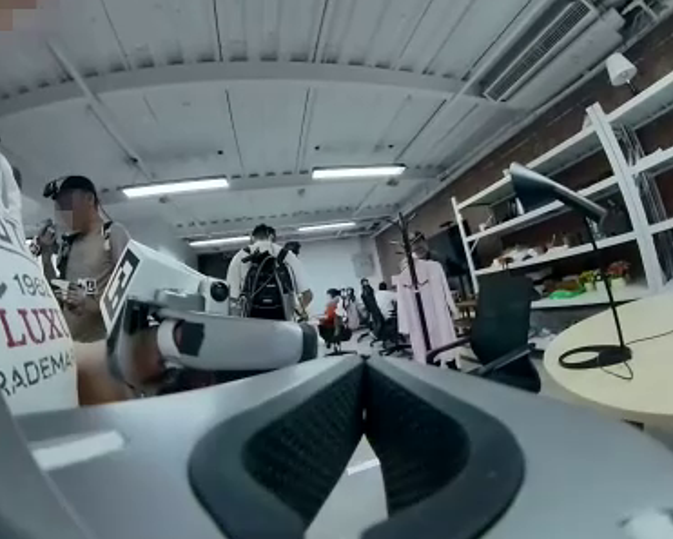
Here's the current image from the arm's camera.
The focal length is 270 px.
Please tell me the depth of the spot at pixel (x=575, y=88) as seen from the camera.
161 cm
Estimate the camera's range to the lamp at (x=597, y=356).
54 cm
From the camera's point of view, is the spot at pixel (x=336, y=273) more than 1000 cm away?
no
